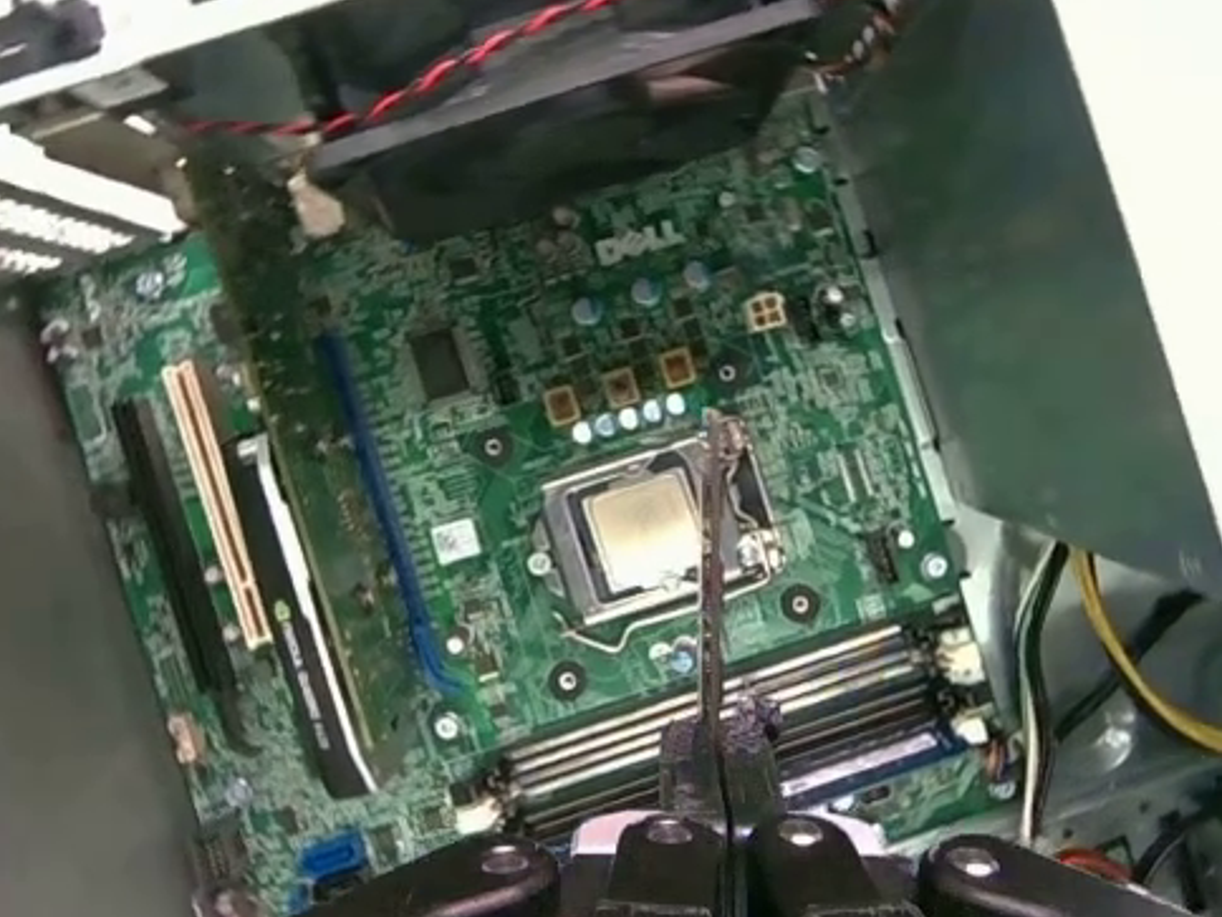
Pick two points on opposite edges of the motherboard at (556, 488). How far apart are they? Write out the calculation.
True size ≈ 24.8 cm
Edge pixels: (128, 599), (908, 398)
Apparent size = √((908 − 128)² + (599 − 398)²) = 805 px
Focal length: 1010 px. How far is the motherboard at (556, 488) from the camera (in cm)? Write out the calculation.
Distance from the camera = focal length × true size / apparent size = 1010 × 24.8 / 805 = 31.1 cm
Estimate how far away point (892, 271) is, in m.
0.31
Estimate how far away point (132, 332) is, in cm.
30.4
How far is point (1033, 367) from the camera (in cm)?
22.8
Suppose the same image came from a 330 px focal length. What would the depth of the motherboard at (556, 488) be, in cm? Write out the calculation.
Distance from the camera = focal length × true size / apparent size = 330 × 24.8 / 805 = 10.2 cm
